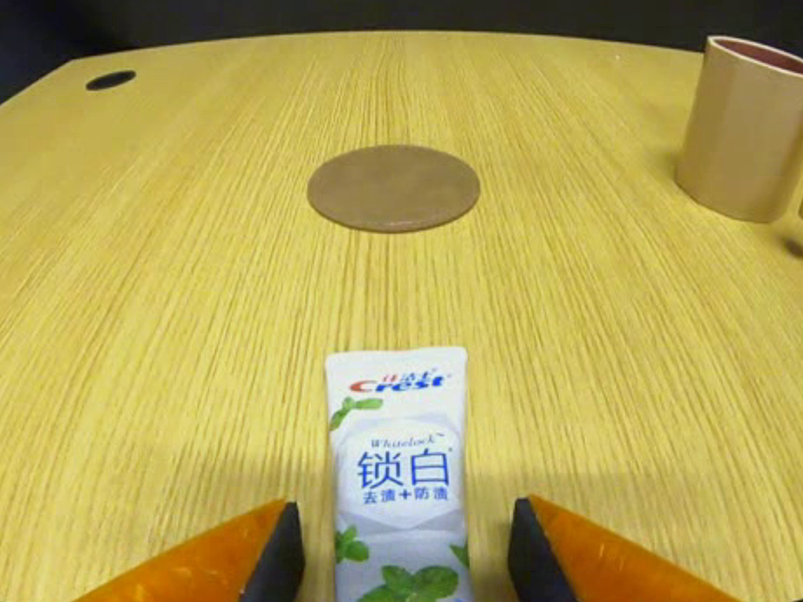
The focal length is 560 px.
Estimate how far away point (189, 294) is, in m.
0.223
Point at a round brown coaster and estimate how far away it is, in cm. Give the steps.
Position in the image: (393, 187)
Edges: (308, 188), (480, 188)
Size in the image = 480 - 308 = 172 px
True size ~ 9.3 cm
Depth = focal length * true size / size in the image = 560 * 9.3 / 172 = 30.3 cm
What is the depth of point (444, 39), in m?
0.542
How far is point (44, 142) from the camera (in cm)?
35.9
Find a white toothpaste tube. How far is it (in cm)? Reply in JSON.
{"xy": [400, 557], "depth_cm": 13.0}
